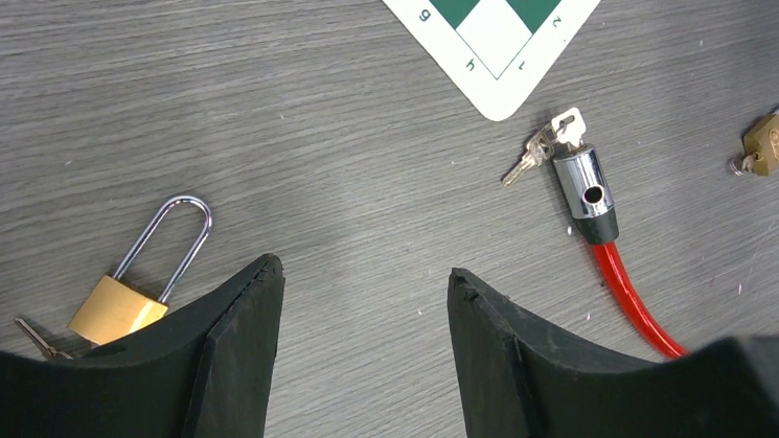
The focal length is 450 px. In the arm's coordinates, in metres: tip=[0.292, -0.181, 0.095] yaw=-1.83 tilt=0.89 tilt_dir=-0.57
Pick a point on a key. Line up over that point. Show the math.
Key: pixel (39, 338)
Going straight down, the gripper lands at: (309, 249)
Offset right in the picture ≈ -0.115 m
Offset up in the picture ≈ -0.033 m
Picture right, in the arm's axes = (cos(yaw), sin(yaw)) = (cos(-1.83), sin(-1.83)) = (-0.256, -0.967)
Picture up, in the arm's axes = (-sin(yaw), cos(yaw)) = (0.967, -0.256)
Move = offset right · picture right + offset up · picture up = -0.115 · (-0.256, -0.967) + (-0.033) · (0.967, -0.256) = (-0.002, 0.120) m
New position = tip + move = (0.292, -0.181) + (-0.002, 0.120) = (0.290, -0.061) m
Length of the move = √((-0.002)² + 0.120²) = 0.120 m
Lined up before moving (within 0.02 m)? 0.120 ≥ 0.02, so no
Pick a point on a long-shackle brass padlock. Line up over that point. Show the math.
Long-shackle brass padlock: pixel (125, 300)
Going straight down, the gripper lands at: (309, 249)
Offset right in the picture ≈ -0.081 m
Offset up in the picture ≈ -0.017 m
Picture right, in the arm's axes = (cos(yaw), sin(yaw)) = (cos(-1.83), sin(-1.83)) = (-0.256, -0.967)
Picture up, in the arm's axes = (-sin(yaw), cos(yaw)) = (0.967, -0.256)
Move = offset right · picture right + offset up · picture up = -0.081 · (-0.256, -0.967) + (-0.017) · (0.967, -0.256) = (0.004, 0.083) m
New position = tip + move = (0.292, -0.181) + (0.004, 0.083) = (0.296, -0.098) m
Length of the move = √(0.004² + 0.083²) = 0.083 m
Lined up before moving (within 0.02 m)? 0.083 ≥ 0.02, so no
